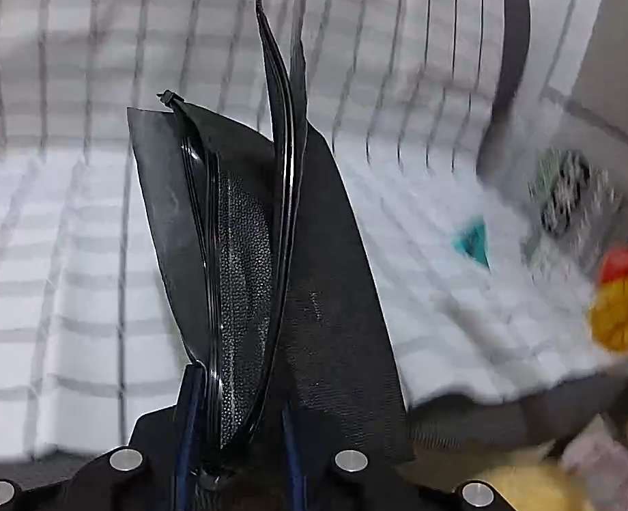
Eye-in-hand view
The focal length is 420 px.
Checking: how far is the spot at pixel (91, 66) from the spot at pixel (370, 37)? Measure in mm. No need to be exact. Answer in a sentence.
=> The spot at pixel (91, 66) and the spot at pixel (370, 37) sit about 299 millimetres from each other.
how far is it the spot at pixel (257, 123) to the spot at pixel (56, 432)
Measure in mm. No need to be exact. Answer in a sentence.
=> Measured in 3D, the distance from the spot at pixel (257, 123) to the spot at pixel (56, 432) is 378 millimetres.
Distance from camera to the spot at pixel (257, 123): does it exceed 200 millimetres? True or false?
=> True.
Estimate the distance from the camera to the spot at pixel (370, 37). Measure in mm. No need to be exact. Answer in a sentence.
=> The photo places the spot at pixel (370, 37) at a depth of 431 millimetres.
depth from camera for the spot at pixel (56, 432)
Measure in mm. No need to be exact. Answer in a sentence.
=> From where the picture was taken, the spot at pixel (56, 432) is about 143 millimetres away.
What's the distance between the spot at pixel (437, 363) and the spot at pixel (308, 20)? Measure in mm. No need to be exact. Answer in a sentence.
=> From the spot at pixel (437, 363) to the spot at pixel (308, 20) it is 353 millimetres.
